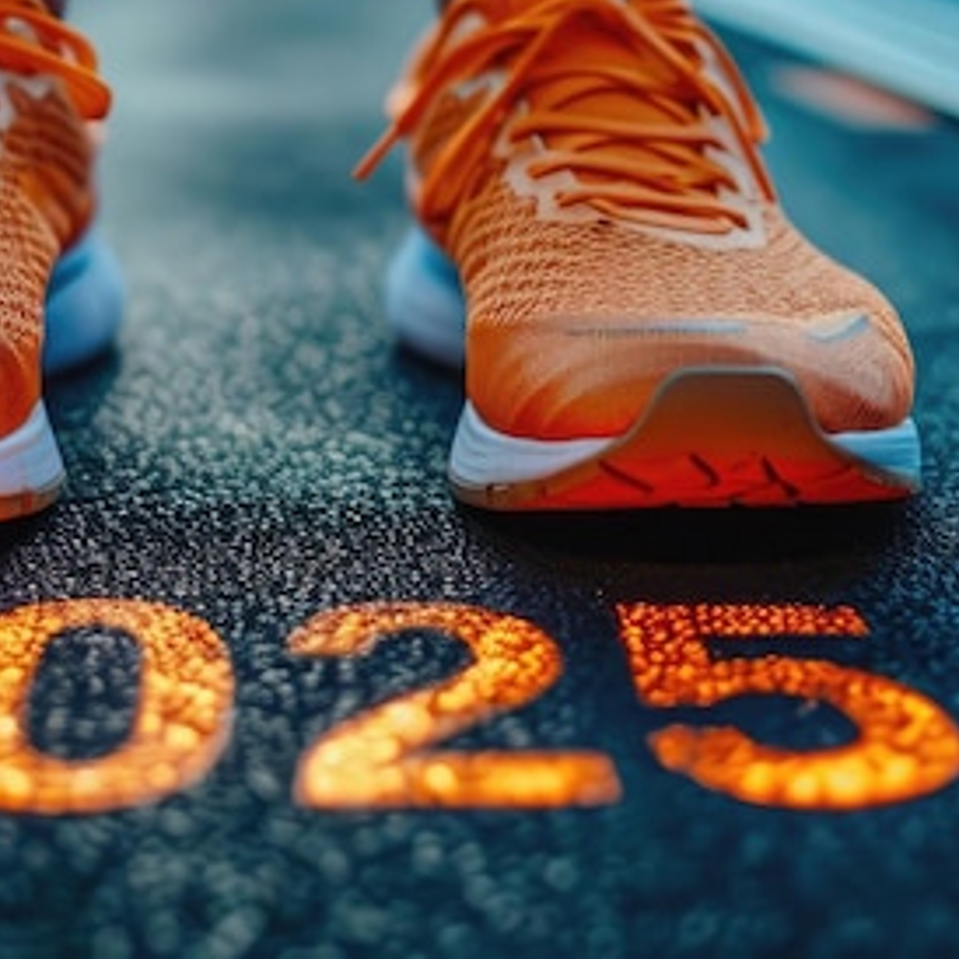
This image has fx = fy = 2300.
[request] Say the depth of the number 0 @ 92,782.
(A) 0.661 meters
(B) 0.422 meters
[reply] B
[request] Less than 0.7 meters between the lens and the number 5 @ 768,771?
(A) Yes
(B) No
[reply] A
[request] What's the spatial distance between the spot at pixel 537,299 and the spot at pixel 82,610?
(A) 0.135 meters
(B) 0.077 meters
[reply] A
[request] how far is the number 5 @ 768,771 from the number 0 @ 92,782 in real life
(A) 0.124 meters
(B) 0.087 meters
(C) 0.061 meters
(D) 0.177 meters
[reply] A
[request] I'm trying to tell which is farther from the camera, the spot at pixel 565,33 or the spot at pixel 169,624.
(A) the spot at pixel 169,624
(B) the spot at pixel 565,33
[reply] B
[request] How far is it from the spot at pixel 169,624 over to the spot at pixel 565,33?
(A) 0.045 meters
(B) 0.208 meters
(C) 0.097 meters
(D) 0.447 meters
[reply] B
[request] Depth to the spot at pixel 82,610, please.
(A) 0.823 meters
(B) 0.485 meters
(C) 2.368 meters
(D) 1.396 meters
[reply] B
